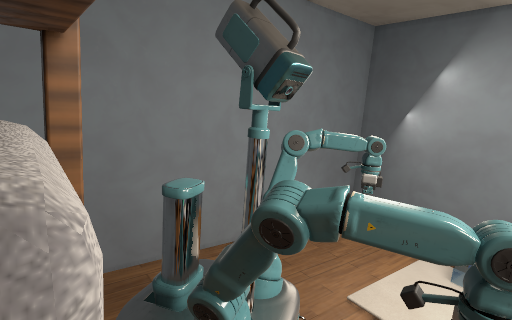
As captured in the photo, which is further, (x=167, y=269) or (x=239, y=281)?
(x=167, y=269)

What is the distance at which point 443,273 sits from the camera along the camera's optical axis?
3.052 m

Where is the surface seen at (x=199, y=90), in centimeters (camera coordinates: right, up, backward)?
(-52.5, 64.5, -289.2)

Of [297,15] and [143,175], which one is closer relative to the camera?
[143,175]

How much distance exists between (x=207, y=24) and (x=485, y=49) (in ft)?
9.548

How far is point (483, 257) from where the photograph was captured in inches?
14.21

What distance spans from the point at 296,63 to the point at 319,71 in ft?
10.802

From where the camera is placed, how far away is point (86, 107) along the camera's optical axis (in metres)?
2.361

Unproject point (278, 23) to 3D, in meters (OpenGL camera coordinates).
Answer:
(0.238, 1.443, -3.292)

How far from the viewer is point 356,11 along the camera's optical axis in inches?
146.45

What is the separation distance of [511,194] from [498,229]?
365.4cm

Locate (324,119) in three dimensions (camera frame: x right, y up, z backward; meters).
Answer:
(0.883, 0.522, -4.014)

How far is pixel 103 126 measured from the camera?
2.457 meters

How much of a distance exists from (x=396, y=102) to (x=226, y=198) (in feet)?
8.461

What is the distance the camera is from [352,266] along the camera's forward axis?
3121 mm

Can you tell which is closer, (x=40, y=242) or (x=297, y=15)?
(x=40, y=242)

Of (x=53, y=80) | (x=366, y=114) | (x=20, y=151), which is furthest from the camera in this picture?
(x=366, y=114)

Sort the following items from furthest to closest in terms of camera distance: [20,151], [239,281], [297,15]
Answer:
[297,15] → [239,281] → [20,151]

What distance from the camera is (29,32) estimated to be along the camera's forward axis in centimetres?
207.7

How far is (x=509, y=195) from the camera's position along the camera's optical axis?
319.6 centimetres

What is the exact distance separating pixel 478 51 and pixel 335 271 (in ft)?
9.157

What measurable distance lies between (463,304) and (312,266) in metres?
2.818

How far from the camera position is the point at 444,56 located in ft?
11.859
